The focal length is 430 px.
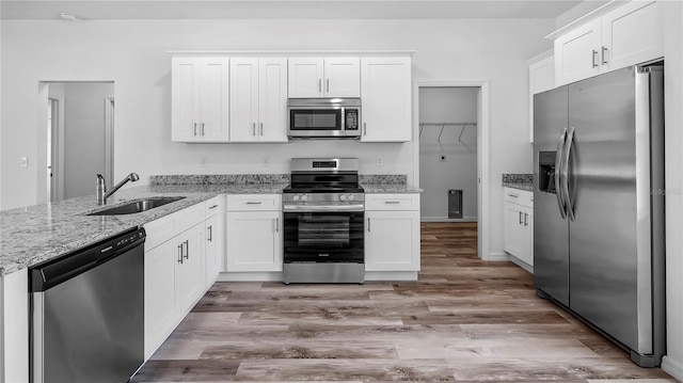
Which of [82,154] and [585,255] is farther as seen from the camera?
[82,154]

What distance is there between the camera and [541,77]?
444 cm

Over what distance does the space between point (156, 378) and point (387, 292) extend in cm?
203

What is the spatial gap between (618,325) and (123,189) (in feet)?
14.1

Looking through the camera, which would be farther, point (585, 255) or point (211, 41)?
point (211, 41)

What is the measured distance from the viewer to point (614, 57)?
2.89 metres

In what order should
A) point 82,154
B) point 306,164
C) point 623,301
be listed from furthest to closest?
point 82,154
point 306,164
point 623,301

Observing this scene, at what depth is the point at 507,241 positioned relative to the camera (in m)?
4.74

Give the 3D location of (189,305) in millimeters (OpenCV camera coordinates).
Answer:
(-1027, 771, 2898)

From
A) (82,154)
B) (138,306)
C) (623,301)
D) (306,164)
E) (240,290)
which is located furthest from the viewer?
(82,154)

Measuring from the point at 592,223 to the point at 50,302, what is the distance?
9.32ft

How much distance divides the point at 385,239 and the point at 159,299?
7.31 ft

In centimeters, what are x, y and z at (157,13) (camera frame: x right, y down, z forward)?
(-192, -186, 448)

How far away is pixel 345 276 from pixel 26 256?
9.60 ft

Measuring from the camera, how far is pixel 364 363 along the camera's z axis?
2412 mm

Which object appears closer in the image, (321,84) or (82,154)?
(321,84)

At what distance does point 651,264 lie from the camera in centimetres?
233

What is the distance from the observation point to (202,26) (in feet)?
15.2

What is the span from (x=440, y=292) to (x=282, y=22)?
3.24 meters

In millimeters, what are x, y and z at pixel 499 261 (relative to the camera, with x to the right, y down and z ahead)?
(1770, 787, 4793)

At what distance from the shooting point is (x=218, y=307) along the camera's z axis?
11.0 ft

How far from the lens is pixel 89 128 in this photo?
6.70 m

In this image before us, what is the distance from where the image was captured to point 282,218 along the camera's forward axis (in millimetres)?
4027
